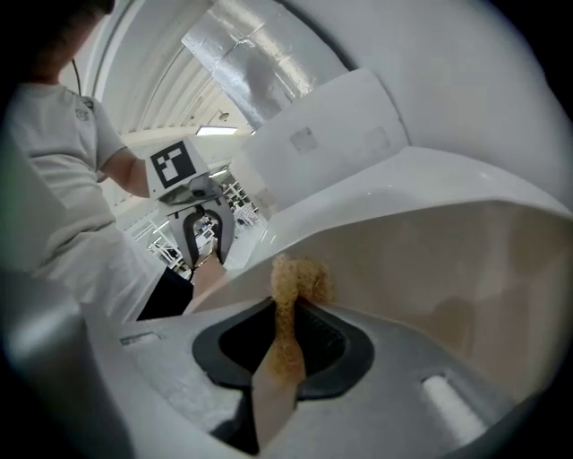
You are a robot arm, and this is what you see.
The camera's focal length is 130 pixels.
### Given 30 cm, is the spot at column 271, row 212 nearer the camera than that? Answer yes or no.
no

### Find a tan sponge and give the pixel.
column 289, row 301

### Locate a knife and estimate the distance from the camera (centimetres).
can't see any knife

